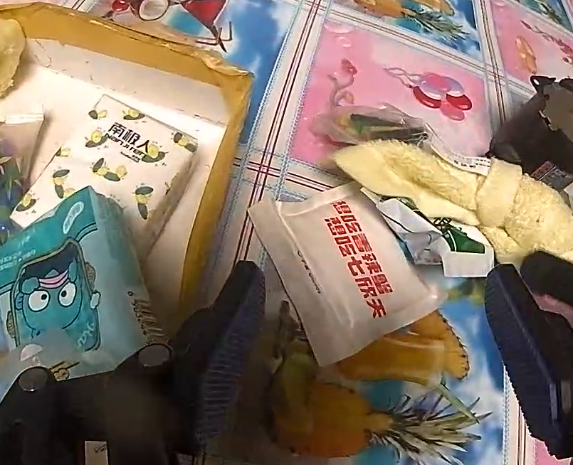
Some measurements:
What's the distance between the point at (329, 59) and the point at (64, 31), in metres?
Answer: 0.160 m
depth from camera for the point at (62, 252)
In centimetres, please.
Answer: 12.8 cm
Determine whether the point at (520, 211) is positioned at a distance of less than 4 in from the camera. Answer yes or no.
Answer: no
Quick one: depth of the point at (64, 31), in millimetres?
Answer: 180 mm
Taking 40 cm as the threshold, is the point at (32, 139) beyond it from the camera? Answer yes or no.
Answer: no
